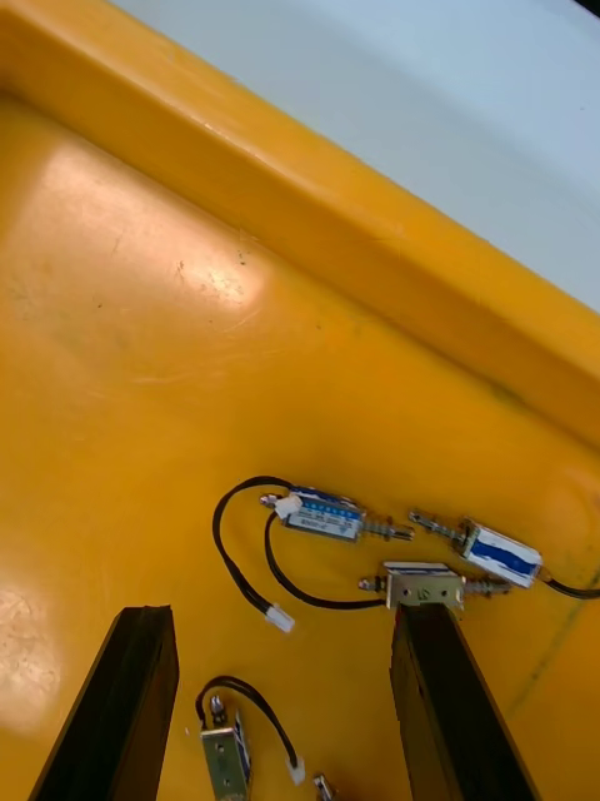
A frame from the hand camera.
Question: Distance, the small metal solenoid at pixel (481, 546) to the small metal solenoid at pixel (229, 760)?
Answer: 12.7 cm

